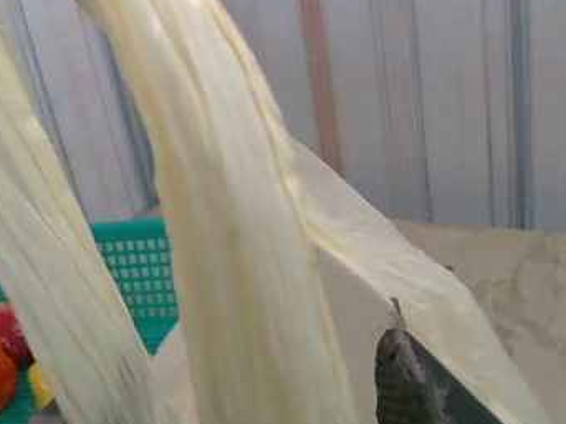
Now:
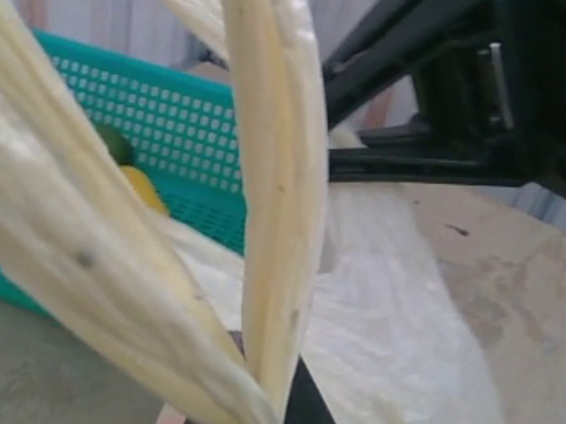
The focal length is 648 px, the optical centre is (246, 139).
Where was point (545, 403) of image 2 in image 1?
out of view
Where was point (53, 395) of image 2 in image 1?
out of view
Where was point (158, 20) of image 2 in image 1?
[105, 179]
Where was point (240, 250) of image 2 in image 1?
hidden
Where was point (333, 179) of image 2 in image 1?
hidden
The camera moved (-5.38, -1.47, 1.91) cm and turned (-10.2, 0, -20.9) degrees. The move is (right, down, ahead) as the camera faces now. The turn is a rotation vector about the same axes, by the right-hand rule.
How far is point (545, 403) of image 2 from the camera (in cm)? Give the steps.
Same point in image 1: out of view, so can't triangulate
Estimated depth ≈ 47.5 cm
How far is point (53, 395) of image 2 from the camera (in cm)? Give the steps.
Same point in image 1: out of view, so can't triangulate
Estimated depth ≈ 42.0 cm
